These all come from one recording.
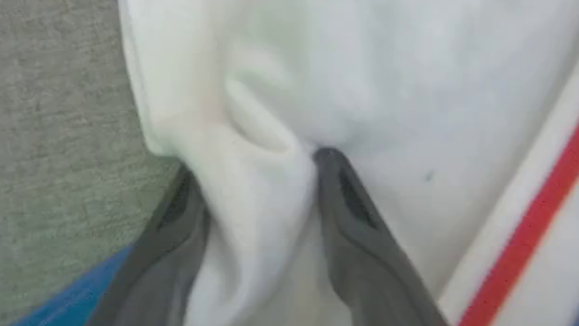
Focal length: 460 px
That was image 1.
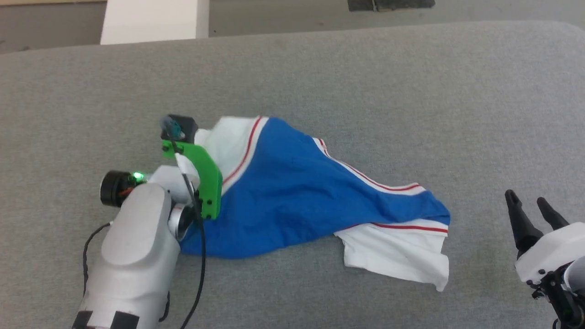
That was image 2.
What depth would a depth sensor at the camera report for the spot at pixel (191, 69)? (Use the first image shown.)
0.104 metres from the camera.
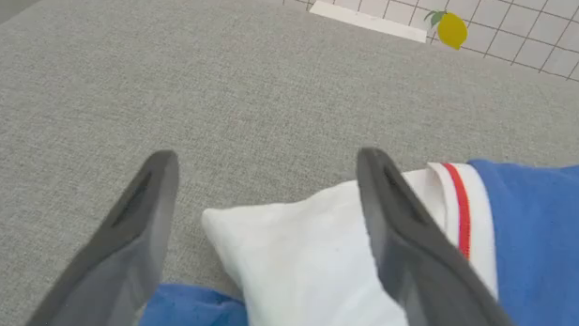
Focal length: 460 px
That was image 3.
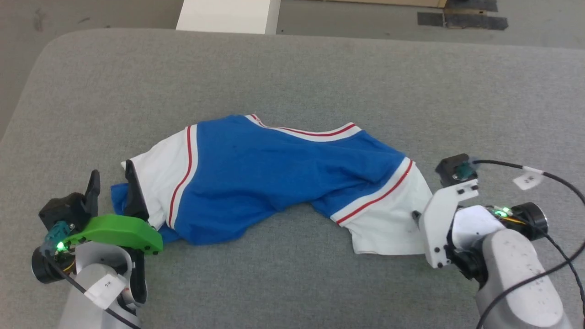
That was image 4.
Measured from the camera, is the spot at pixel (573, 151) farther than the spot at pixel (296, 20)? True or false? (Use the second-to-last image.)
False.
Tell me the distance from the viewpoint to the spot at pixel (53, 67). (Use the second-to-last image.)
Estimated at 0.278 metres.
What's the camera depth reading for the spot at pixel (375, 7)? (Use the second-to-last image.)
0.853 metres, roughly.
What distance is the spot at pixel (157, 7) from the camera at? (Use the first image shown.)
I'd say 0.103 metres.
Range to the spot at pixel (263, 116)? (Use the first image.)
About 0.104 metres.
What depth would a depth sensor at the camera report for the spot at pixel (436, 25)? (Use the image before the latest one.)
It's about 0.846 metres away.
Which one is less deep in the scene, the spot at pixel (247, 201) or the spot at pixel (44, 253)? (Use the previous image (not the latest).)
The spot at pixel (44, 253), it seems.
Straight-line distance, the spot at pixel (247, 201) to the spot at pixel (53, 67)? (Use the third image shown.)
approx 0.165 metres
